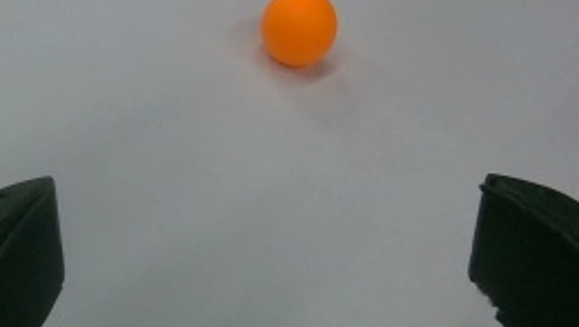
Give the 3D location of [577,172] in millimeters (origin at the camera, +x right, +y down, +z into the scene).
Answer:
(143, 5, 266)

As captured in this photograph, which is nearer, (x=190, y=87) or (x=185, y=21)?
(x=190, y=87)

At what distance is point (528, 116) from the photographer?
0.29m

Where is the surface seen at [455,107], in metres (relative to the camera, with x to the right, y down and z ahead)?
(0.088, -0.030, 0.277)

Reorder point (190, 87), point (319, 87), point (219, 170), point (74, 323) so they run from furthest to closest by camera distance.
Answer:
point (319, 87) > point (190, 87) > point (219, 170) > point (74, 323)

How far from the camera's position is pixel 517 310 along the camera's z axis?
0.08 meters

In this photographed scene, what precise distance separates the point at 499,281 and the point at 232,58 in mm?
207

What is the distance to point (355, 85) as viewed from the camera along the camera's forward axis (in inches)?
10.64

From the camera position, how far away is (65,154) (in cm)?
19.7

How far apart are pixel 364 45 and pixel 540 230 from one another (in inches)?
9.29

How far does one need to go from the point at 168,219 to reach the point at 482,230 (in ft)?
0.44

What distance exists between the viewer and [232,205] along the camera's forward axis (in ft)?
0.66

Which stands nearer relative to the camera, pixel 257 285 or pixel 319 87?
pixel 257 285

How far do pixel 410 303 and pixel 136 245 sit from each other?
4.24 inches

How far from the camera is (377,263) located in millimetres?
202

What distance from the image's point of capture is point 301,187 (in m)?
0.22

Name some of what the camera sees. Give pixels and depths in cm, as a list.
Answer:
- ball (297, 27): 24.4 cm

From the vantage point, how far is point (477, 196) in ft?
0.78
